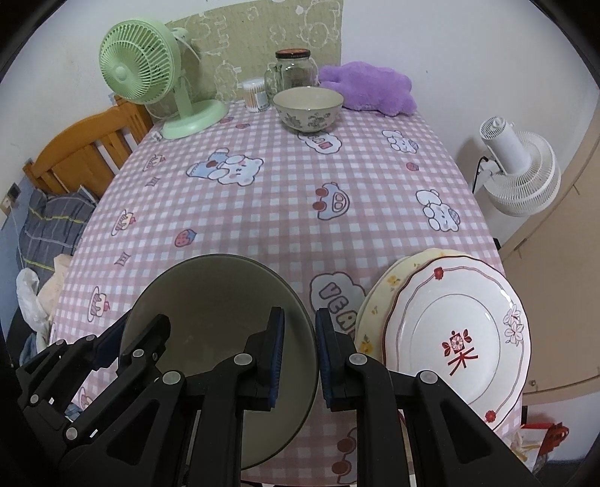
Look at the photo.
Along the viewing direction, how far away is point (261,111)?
17.1in
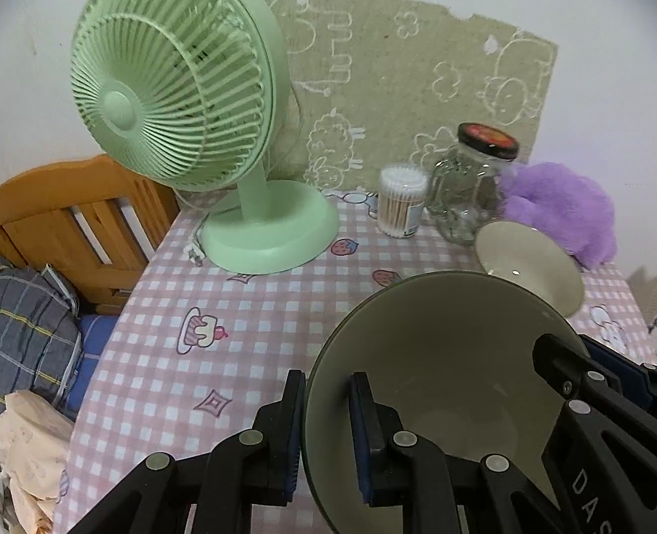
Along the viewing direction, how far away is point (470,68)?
11.2in
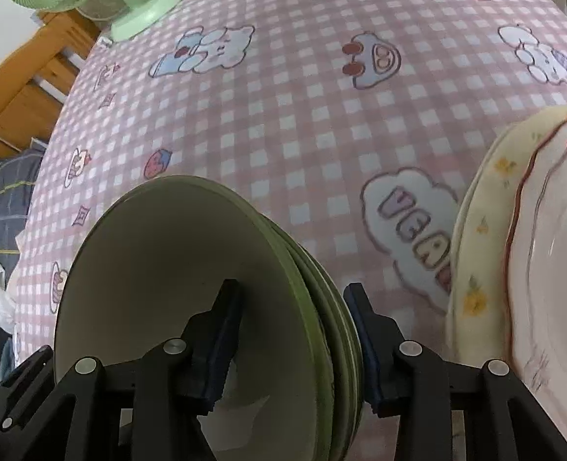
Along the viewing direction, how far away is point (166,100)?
10.2in
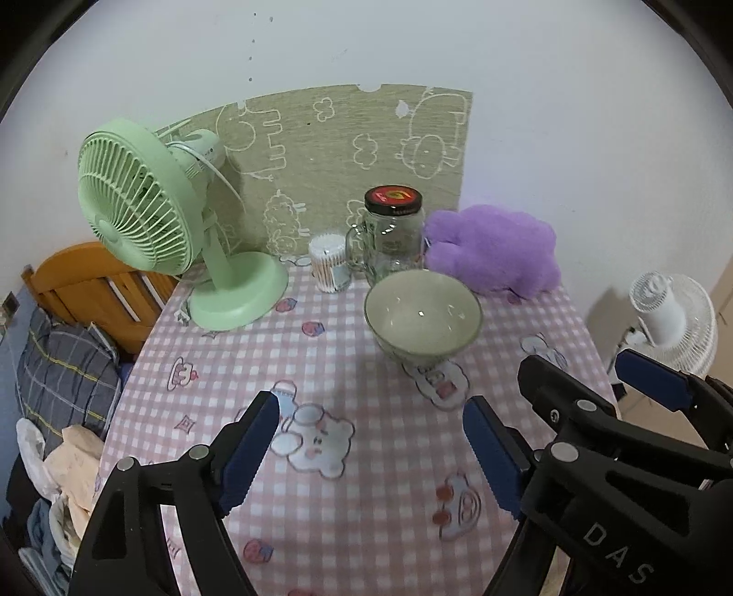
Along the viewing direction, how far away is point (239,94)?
10.4in
